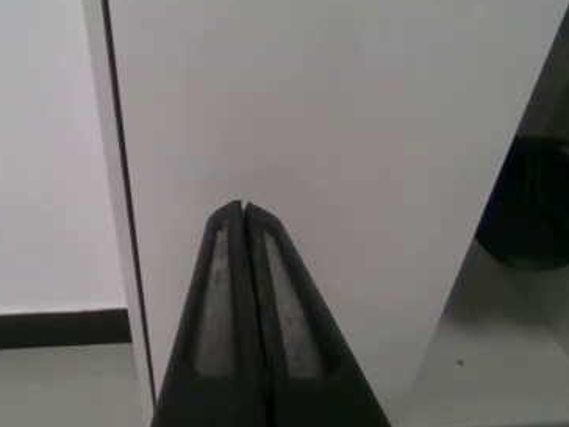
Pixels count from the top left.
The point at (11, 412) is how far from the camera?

Roughly 27.4 in.

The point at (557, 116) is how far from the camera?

Roughly 28.6 in.

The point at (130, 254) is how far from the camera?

Roughly 13.4 in.

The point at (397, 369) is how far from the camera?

Roughly 19.8 in.

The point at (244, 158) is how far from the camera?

Roughly 12.9 in.

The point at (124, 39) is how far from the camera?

Roughly 10.5 in.

